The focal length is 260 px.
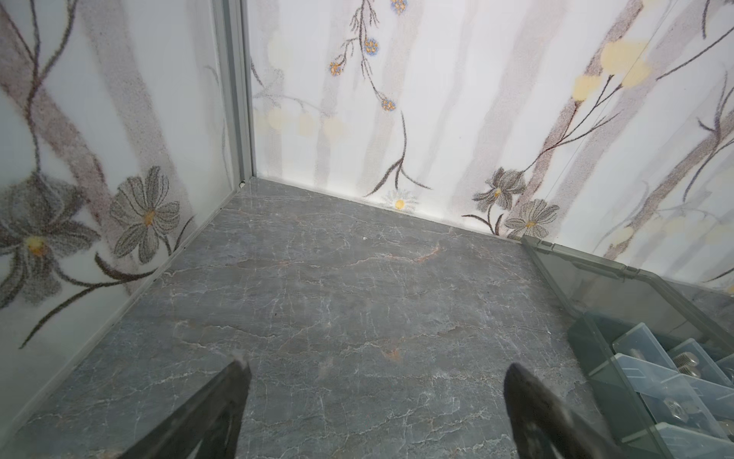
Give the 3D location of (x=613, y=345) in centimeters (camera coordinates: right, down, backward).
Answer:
(34.7, 16.3, -37.1)

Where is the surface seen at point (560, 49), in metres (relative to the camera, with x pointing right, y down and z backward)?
(0.281, -0.252, -0.388)

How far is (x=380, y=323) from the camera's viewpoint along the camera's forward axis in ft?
1.045

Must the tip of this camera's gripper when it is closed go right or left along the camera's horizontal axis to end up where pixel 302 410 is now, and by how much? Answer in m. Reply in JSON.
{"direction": "left", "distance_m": 0.067}

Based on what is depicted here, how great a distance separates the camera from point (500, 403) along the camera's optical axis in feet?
0.917

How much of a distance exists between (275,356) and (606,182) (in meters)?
0.639

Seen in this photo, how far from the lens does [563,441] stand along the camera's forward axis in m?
0.065

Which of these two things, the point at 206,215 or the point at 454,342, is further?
the point at 206,215

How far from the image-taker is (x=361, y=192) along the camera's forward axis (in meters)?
0.535

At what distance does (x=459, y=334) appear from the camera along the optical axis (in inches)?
13.13

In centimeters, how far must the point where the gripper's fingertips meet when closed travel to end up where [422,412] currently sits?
20.9

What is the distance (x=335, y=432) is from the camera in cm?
22.8

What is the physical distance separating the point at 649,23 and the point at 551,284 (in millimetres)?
381

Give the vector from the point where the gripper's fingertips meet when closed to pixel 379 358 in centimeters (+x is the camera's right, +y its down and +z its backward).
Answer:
(0.6, 8.8, -19.1)

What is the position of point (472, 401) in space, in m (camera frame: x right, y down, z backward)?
(0.105, 0.177, -0.275)

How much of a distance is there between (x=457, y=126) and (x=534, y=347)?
345mm

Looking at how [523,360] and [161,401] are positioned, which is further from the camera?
[523,360]

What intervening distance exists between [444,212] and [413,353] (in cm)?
32.1

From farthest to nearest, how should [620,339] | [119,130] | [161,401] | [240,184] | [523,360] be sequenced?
[240,184] → [620,339] → [523,360] → [119,130] → [161,401]

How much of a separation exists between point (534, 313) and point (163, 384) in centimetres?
46.4

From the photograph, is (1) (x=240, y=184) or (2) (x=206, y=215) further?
(1) (x=240, y=184)

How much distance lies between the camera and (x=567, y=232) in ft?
1.850

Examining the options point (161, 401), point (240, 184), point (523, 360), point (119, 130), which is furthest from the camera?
point (240, 184)

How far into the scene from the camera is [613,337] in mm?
367

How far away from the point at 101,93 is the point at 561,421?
15.15 inches

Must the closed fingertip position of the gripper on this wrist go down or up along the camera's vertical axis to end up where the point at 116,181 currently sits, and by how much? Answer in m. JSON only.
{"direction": "up", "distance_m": 0.095}

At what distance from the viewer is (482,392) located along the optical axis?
0.284 meters
